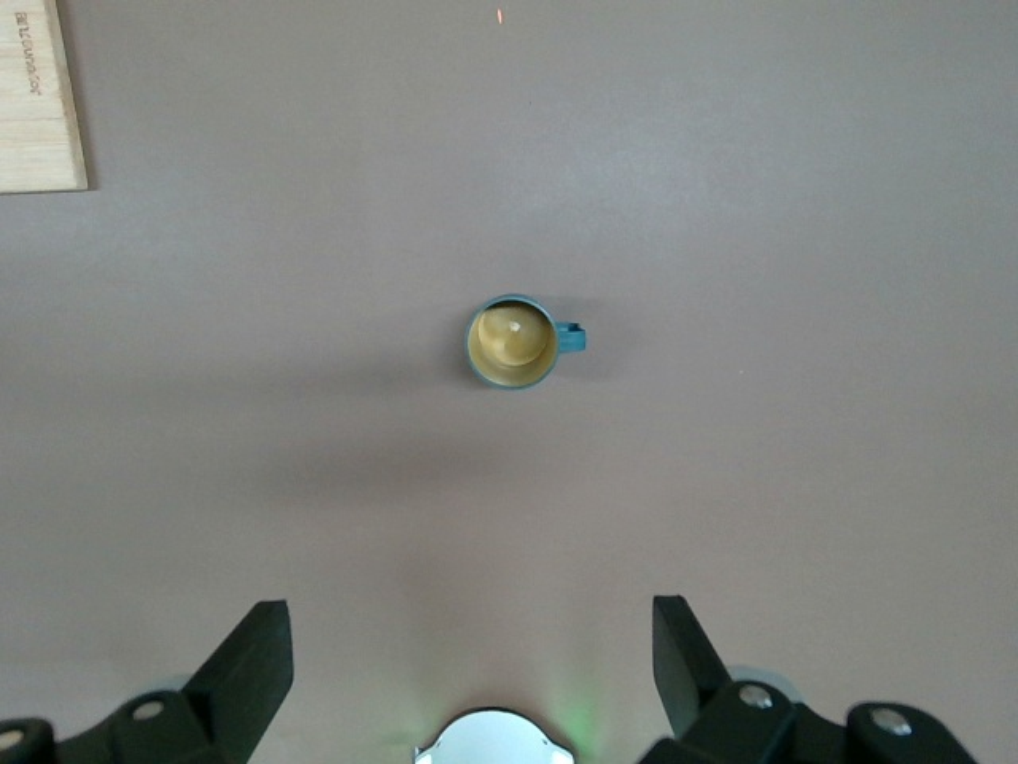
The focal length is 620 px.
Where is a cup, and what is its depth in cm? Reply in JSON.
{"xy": [514, 343], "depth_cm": 62.2}
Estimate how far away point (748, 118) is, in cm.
57.5
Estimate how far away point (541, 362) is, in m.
0.599
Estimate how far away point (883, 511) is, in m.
0.652
